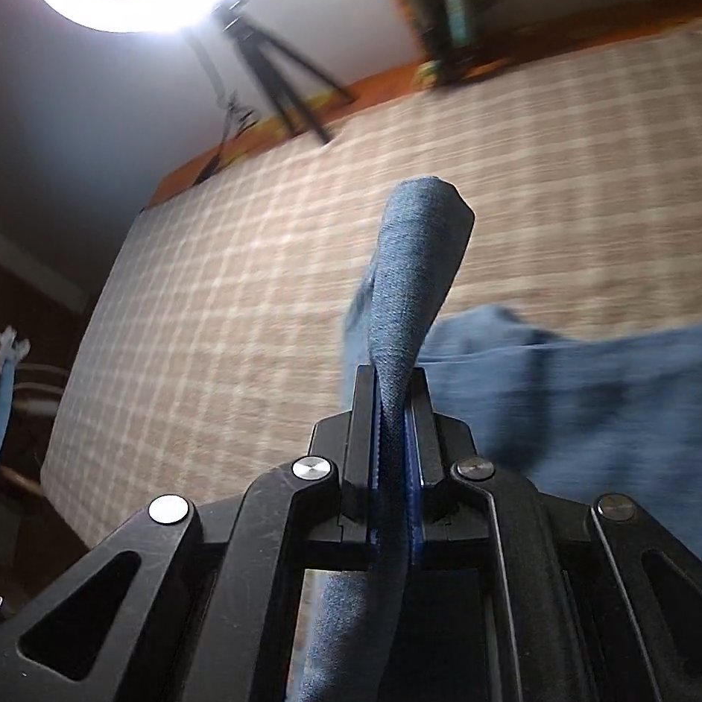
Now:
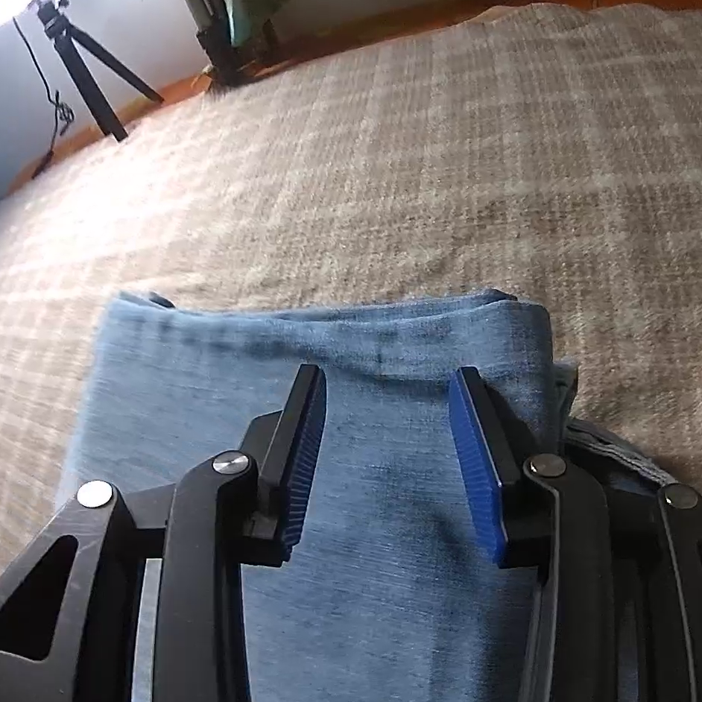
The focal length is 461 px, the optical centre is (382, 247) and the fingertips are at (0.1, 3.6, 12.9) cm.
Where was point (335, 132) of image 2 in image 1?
[609, 138]
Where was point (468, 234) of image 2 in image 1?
out of view
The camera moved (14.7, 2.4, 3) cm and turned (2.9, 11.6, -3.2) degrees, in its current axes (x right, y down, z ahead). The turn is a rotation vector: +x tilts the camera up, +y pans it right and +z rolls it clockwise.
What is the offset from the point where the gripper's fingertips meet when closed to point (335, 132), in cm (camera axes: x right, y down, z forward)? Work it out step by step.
Same point in image 1: (609, 138)
Lens distortion: too large to triangulate
Depth ≈ 32.9 cm
Right of the camera ≈ -3.4 cm
Down from the camera ≈ -8.4 cm
From the fingertips = (right, down, depth) − fingertips = (-3.4, -8.4, 32.9) − (0.1, 3.6, 12.9) = (-3.5, -12.0, 20.0) cm
Between the fingers? no
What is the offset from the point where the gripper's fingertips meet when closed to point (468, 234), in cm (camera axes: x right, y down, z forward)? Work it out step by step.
Same point in image 1: out of view, so can't triangulate
Depth ≈ 23.4 cm
Right of the camera = (x − centre x) × depth / focal length = (468 − 382) × 23.4 / 461 = 4.4 cm
Down from the camera = (y − centre y) × depth / focal length = (234 − 247) × 23.4 / 461 = -0.7 cm
From the fingertips = (right, down, depth) − fingertips = (4.4, -0.7, 23.4) − (0.1, 3.6, 12.9) = (4.3, -4.3, 10.5) cm
Between the fingers? no
